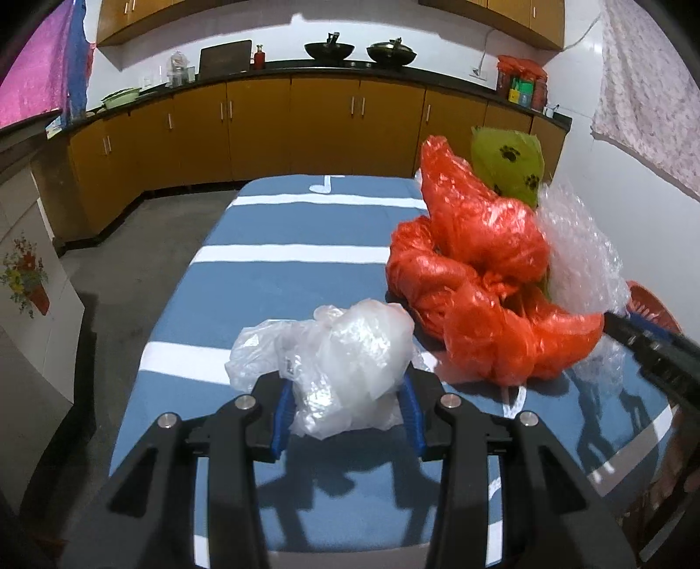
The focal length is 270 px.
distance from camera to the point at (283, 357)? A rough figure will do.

The depth is 10 cm.

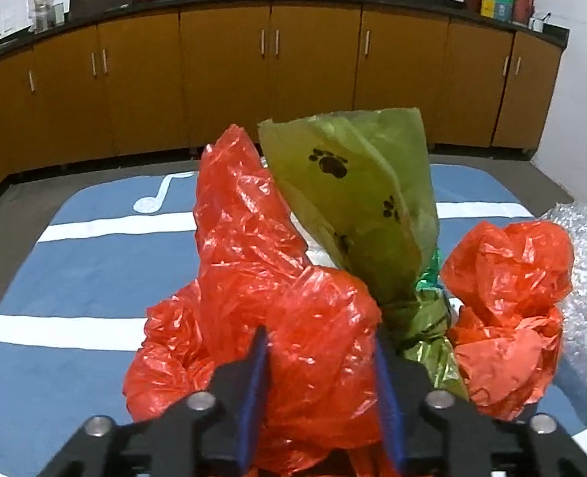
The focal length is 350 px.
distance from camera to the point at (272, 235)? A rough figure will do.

The depth is 14 cm.

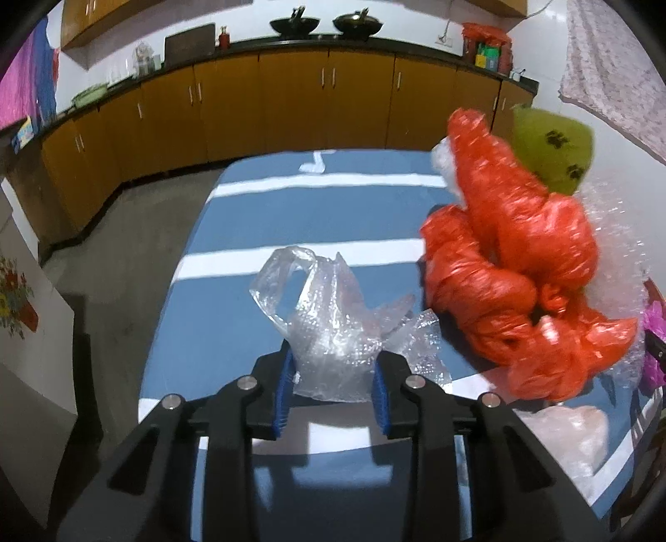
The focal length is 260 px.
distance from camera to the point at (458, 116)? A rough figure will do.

The depth is 15 cm.

